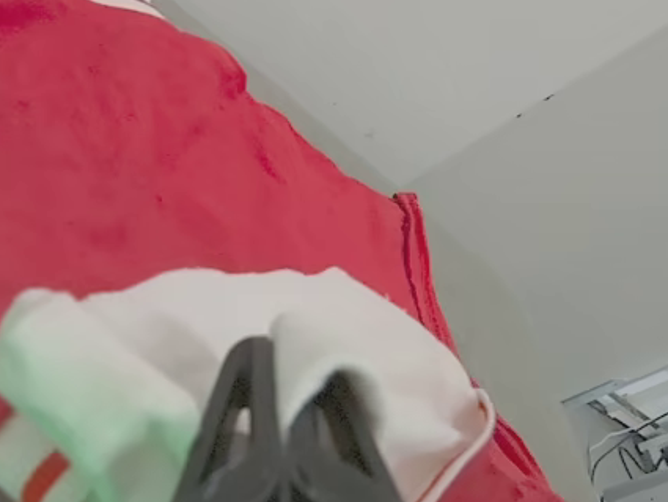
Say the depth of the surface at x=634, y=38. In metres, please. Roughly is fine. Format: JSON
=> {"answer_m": 0.78}
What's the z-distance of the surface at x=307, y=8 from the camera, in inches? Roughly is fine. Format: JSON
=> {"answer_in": 27}
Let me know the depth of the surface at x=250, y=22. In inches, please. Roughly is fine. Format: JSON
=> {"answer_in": 26}
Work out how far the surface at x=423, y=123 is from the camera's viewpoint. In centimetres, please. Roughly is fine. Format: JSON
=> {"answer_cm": 82}
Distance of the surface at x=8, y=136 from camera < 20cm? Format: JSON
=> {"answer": false}
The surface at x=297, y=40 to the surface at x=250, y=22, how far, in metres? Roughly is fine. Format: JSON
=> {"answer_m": 0.05}
